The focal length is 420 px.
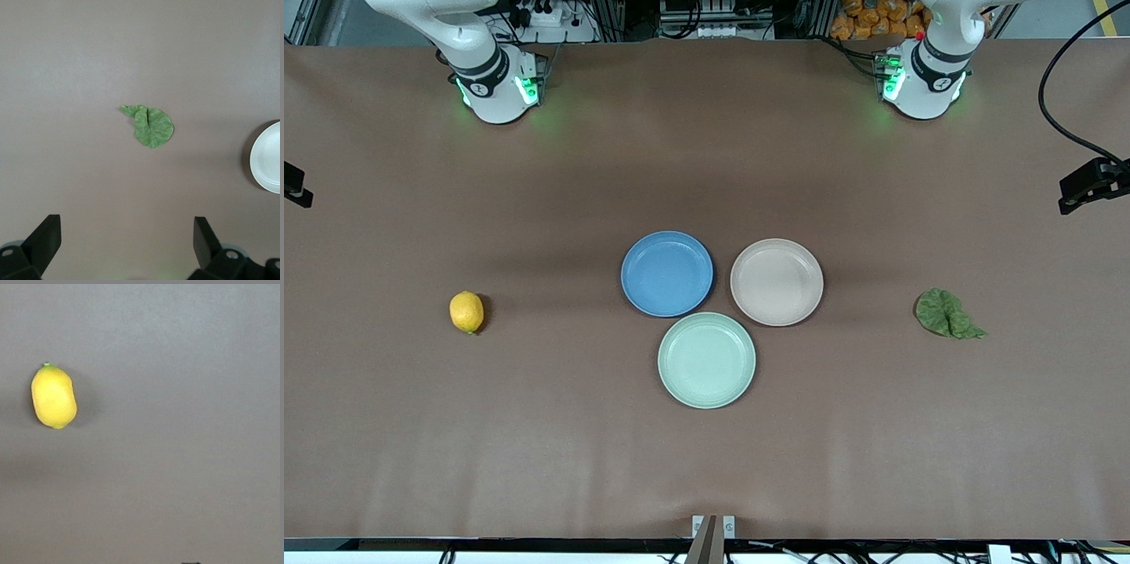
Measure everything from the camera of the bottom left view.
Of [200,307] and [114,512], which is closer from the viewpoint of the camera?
[200,307]

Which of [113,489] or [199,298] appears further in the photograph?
[113,489]

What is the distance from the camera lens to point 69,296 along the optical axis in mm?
578

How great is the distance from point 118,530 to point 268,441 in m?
0.267

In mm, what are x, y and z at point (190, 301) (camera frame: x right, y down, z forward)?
(70, -174, 599)

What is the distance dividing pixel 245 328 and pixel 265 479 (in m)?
0.232

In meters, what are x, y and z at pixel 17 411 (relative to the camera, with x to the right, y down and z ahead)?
(-0.182, -0.019, 0.600)

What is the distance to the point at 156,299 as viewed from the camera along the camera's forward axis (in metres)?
0.593

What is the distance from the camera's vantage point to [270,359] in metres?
0.630

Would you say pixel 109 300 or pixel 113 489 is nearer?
pixel 109 300

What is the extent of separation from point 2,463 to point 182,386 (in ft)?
0.960

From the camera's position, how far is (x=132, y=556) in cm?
66.5

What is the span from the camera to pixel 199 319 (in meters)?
0.606

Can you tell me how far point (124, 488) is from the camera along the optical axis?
0.642m

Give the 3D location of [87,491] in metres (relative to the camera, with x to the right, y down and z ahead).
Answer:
(-0.082, 0.104, 0.636)

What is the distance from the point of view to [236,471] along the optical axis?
0.657m

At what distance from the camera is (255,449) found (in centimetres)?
65.4

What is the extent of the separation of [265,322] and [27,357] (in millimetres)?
346

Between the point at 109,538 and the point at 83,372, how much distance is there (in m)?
0.264

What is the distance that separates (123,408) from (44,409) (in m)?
0.122

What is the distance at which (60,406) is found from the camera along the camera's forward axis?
55.1 centimetres
